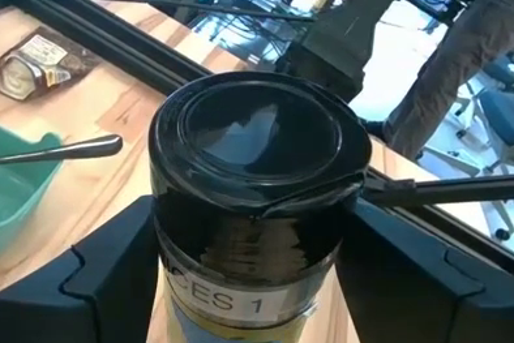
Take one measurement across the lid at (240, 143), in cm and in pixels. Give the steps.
Real size ≈ 4.3 cm
Opposite edges: (150, 143), (369, 143)
Size in pixels = 369 − 150 = 219 px
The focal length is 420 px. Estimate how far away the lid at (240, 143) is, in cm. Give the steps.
Depth = focal length × real size / size in pixels = 420 × 4.3 / 219 = 8.2 cm
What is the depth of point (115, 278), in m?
0.069
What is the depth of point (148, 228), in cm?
8.8
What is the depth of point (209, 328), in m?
0.095
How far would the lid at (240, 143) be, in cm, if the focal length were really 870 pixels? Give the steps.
Depth = focal length × real size / size in pixels = 870 × 4.3 / 219 = 17.1 cm
